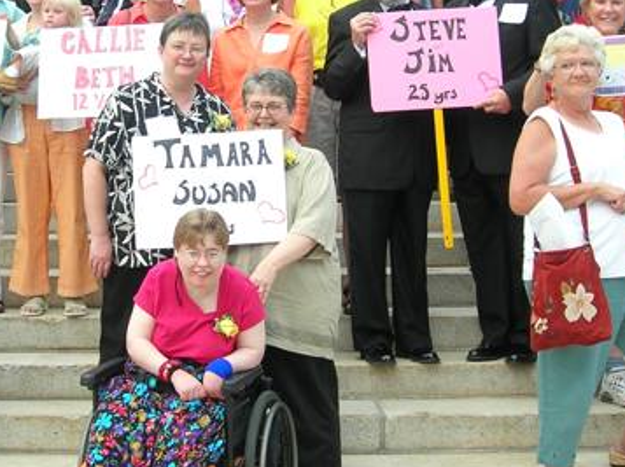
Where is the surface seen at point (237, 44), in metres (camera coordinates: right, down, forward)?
(-0.40, -1.00, 6.41)

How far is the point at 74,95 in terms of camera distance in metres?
6.65

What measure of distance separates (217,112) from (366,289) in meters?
1.33

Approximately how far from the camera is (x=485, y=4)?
6.45 metres

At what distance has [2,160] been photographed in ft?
24.0

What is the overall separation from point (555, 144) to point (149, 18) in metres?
2.67

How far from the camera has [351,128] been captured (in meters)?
6.42

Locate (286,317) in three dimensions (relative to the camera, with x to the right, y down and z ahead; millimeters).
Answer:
(-118, 369, 5427)

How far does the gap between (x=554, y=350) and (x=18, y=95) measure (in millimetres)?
3521

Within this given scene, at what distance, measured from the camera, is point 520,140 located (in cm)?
532

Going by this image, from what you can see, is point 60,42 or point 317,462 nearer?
point 317,462

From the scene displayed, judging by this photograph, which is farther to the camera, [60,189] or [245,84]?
[60,189]

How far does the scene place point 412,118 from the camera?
6.45 metres

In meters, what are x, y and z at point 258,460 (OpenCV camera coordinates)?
(-0.22, 0.89, 4.85)

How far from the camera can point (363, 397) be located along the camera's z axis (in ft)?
21.1

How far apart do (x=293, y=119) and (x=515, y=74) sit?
123cm

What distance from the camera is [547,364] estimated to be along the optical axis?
17.6 feet

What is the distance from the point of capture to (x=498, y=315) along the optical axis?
6.49 meters

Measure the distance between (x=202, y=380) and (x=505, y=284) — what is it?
220 cm

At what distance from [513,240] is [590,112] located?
3.88 ft
